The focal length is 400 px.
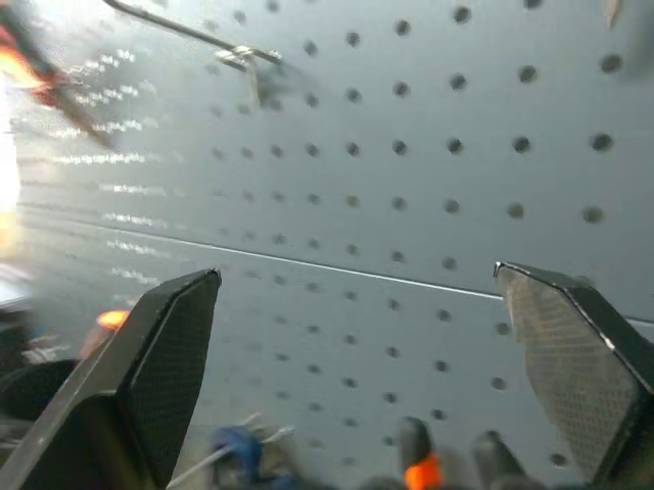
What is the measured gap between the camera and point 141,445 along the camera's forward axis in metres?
0.062

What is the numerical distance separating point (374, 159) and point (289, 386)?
0.141 meters

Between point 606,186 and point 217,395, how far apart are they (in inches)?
10.23

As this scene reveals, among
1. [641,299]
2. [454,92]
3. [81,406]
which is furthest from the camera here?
[454,92]

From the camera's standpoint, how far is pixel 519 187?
0.151 meters

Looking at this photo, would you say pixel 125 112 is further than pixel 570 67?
Yes

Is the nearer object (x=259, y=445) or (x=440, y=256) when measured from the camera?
(x=440, y=256)

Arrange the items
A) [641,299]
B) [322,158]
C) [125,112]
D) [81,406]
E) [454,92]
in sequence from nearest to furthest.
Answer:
[81,406], [641,299], [454,92], [322,158], [125,112]

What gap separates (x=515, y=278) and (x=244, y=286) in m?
0.178

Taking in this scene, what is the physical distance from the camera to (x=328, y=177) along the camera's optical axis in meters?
0.200

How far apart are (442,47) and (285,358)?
17.9cm

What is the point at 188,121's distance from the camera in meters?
0.256

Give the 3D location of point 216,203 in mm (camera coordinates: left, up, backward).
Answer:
(66, 24, -252)

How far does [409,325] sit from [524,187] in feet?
0.255

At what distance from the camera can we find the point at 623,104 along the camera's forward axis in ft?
0.424

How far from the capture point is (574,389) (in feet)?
0.240

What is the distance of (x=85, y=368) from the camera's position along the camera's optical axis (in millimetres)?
63

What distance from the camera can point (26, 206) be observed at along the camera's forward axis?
47.7cm

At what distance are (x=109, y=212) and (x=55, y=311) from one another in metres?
0.210

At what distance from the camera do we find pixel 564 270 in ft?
0.475

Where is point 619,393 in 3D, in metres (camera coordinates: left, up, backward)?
(-0.047, -0.024, -0.063)

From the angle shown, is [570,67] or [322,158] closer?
[570,67]

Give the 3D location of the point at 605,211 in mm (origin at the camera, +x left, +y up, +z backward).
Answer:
(-98, 11, -137)
